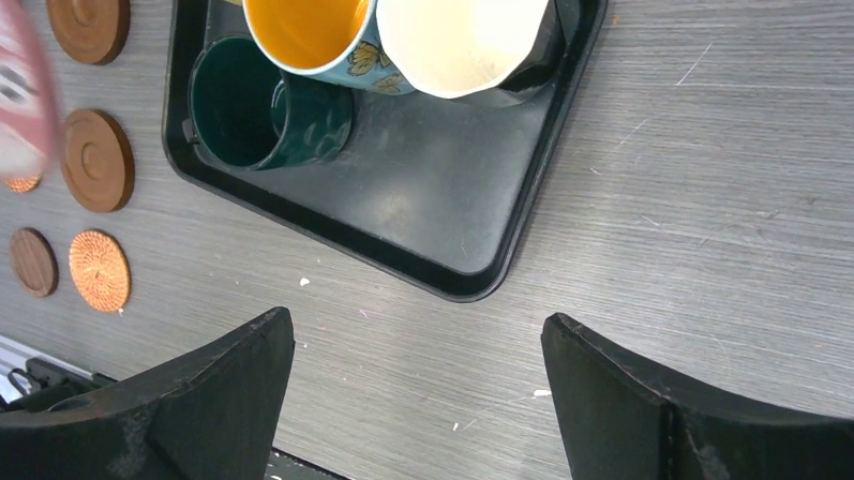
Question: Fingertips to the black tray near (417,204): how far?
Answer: 0.223 meters

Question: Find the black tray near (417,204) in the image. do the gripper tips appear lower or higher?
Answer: lower

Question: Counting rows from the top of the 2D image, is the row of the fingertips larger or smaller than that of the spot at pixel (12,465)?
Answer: smaller

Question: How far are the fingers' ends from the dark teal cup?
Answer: 0.303 meters

